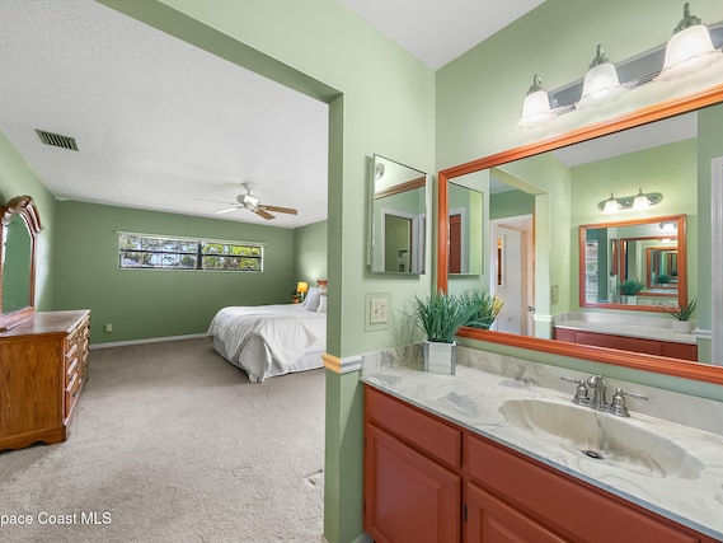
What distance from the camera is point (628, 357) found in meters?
1.15

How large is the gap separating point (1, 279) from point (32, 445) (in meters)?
1.30

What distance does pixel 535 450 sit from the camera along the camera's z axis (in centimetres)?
85

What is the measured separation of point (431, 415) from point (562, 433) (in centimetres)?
50

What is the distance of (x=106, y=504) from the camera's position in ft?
5.31

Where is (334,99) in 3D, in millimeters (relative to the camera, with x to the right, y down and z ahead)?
(-128, -784, 1384)

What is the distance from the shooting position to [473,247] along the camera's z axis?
5.54 feet

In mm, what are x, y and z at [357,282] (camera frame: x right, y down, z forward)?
(-24, 54, 1417)

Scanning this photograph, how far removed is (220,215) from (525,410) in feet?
19.9

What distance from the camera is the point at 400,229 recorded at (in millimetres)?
1587

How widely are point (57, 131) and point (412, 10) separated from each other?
9.88ft

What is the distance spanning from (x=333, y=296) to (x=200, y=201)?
4.40 metres

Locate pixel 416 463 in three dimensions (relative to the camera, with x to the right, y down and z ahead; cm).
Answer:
(20, 74, 118)

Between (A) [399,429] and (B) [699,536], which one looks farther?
(A) [399,429]

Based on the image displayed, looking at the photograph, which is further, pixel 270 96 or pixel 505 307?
pixel 270 96

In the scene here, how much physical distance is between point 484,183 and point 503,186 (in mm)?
94

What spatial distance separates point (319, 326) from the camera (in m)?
4.21

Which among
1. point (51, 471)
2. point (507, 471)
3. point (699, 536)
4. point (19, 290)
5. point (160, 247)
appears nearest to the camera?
point (699, 536)

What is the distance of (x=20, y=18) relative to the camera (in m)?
1.35

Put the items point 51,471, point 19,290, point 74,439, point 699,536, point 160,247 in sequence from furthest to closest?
point 160,247 → point 19,290 → point 74,439 → point 51,471 → point 699,536

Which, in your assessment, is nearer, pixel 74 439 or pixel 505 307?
pixel 505 307

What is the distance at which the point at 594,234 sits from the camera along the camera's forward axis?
4.53 feet

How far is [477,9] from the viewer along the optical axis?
1.40m
